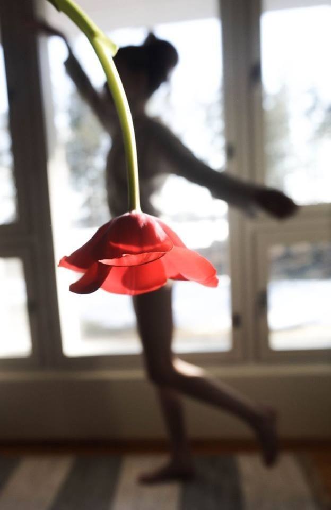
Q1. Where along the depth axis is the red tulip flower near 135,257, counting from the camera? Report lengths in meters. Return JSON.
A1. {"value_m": 0.295}

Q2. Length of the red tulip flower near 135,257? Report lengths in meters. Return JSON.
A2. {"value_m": 0.090}

